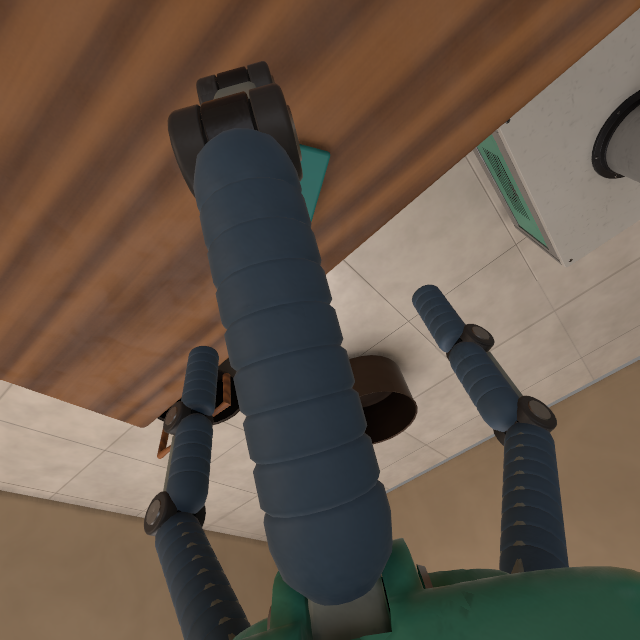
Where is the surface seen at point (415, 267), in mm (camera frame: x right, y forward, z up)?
(361, 1370, 198)

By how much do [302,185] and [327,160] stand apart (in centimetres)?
2.7

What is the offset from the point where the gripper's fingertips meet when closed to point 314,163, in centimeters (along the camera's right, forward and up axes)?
(0.6, 10.3, 9.6)

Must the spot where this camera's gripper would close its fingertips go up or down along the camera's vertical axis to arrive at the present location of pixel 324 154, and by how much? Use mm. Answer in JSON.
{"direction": "up", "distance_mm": 102}

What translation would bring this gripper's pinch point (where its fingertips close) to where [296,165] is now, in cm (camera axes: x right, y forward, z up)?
(0.7, -11.8, 0.0)

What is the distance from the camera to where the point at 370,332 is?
1555 millimetres

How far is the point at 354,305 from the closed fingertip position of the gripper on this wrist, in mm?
1276

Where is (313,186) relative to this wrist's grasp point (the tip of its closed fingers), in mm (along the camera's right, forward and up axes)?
(5, 114, 83)

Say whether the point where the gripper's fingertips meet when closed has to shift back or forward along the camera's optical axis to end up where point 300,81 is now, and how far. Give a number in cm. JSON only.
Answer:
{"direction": "forward", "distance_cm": 7.2}

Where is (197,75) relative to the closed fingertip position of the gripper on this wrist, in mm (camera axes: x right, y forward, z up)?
(-69, 61, 135)

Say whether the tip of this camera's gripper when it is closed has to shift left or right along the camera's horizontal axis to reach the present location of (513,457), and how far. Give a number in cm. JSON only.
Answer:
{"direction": "right", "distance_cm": 7.5}

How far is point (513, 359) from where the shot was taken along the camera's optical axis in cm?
185.5

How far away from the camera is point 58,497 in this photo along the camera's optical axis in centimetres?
198.0

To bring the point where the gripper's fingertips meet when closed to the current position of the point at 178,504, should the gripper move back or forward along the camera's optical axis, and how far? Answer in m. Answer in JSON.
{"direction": "back", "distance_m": 0.039}

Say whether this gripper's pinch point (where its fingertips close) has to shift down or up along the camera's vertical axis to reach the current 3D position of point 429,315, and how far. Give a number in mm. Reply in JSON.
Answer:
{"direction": "down", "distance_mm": 21}

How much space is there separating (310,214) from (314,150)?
50 millimetres

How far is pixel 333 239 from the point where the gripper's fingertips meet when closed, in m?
0.164

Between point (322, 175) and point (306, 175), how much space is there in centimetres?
1.3

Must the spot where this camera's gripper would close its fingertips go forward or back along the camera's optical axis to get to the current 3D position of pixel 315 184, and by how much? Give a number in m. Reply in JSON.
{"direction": "forward", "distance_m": 0.113}

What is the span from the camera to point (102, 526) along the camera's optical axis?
82.37 inches
